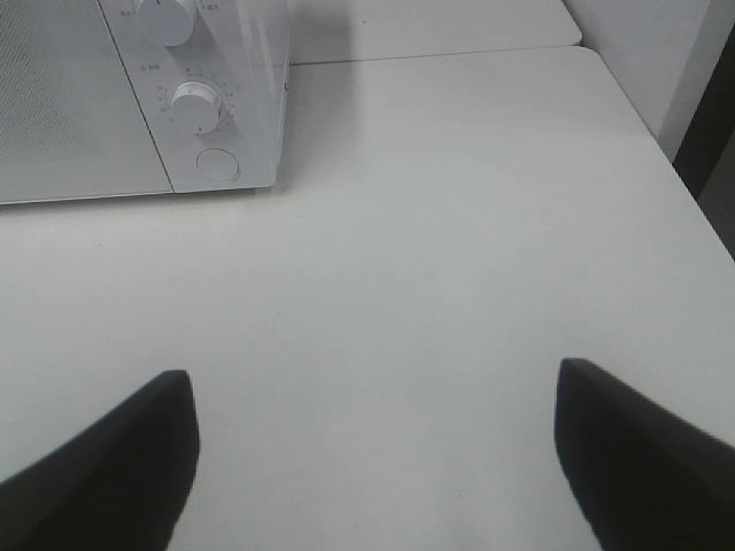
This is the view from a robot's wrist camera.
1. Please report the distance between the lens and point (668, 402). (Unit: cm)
38.5 centimeters
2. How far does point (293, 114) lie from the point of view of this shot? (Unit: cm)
61.5 centimeters
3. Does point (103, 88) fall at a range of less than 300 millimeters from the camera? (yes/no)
no
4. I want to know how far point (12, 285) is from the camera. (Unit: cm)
46.3 centimeters
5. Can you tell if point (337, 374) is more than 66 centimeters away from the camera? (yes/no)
no
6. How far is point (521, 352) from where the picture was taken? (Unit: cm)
41.3 centimeters
